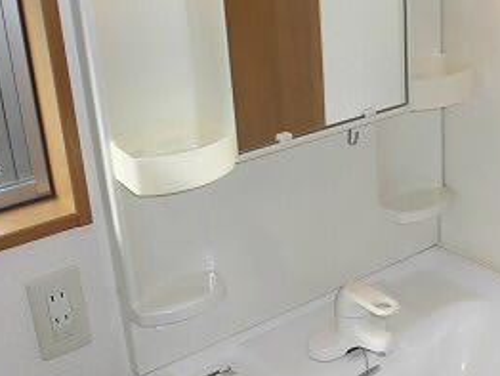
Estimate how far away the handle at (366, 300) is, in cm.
118.1
